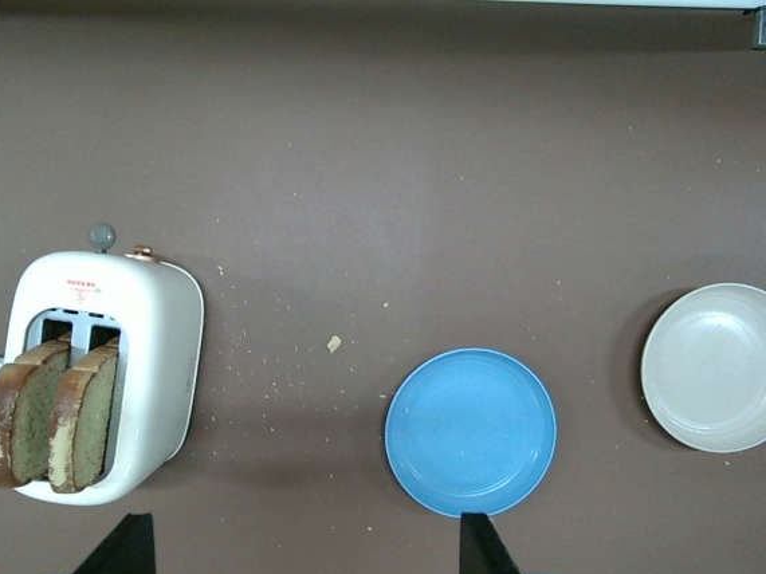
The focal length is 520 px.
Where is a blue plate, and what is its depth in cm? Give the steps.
Location: (472, 425)
Edges: (385, 433), (556, 433)
Span in the image = 556 - 385 = 171 px
Real span ≈ 19.7 cm
Depth = focal length · real span / span in the image = 520 · 19.7 / 171 = 59.9 cm
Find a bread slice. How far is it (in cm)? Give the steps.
Location: (22, 394)
Edges: (6, 486), (34, 348)
Span in the image = √((34 - 6)² + (486 - 348)²) = 141 px
Real span ≈ 10.7 cm
Depth = focal length · real span / span in the image = 520 · 10.7 / 141 = 39.5 cm
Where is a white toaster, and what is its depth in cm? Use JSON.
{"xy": [97, 295], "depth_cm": 43.8}
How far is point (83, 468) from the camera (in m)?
0.408
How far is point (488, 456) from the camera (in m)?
0.611
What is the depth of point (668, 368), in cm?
60.5
